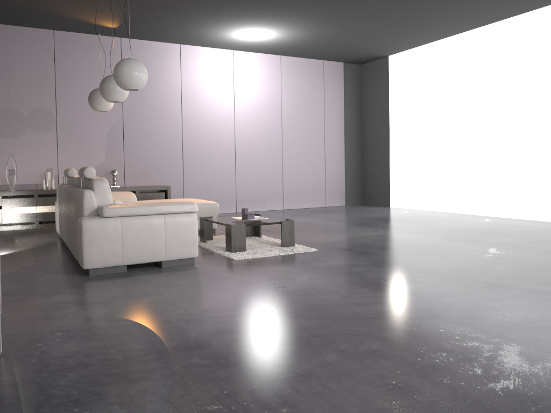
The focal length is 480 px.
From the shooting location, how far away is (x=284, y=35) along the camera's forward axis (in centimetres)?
787

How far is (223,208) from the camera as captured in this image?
873cm

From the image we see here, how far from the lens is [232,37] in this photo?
794cm

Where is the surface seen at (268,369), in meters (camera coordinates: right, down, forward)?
(-0.03, 0.75, 1.93)

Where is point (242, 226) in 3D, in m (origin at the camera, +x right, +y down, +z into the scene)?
(-0.31, 0.42, 4.60)

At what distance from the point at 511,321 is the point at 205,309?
5.43ft

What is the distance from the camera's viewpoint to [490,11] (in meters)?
6.78

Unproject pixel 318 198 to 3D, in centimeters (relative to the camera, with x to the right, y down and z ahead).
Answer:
(87, 31, 971)

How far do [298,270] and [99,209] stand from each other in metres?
1.65

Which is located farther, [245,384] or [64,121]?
[64,121]

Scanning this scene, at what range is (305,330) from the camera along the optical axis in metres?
2.38

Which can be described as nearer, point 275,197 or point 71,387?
point 71,387

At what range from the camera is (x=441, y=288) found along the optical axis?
3.15 meters

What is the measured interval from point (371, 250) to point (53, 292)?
282cm

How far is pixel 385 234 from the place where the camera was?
5.73 m

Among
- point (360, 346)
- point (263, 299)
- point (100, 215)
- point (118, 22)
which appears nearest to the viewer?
point (360, 346)

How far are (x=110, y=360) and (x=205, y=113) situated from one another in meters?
6.80

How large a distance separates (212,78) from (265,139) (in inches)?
59.1

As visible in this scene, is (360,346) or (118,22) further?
(118,22)

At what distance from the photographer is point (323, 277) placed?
11.6 feet

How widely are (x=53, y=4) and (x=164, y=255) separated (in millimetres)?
4205

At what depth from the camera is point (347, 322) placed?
2495 mm

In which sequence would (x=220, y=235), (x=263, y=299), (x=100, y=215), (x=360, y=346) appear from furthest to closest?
(x=220, y=235) > (x=100, y=215) > (x=263, y=299) > (x=360, y=346)
